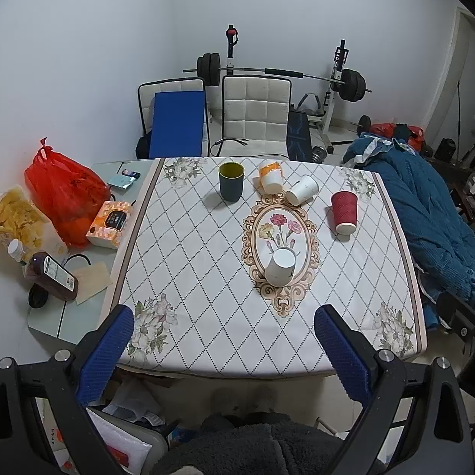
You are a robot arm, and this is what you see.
if the fingers only open to 0.03 meters, is the dark green cup at (230, 172) too wide for them? Answer yes or no. yes
As seen in the frame, should the plain white cup at (281, 268) be carried up or down to reach the dark green cup at (230, 172)? up
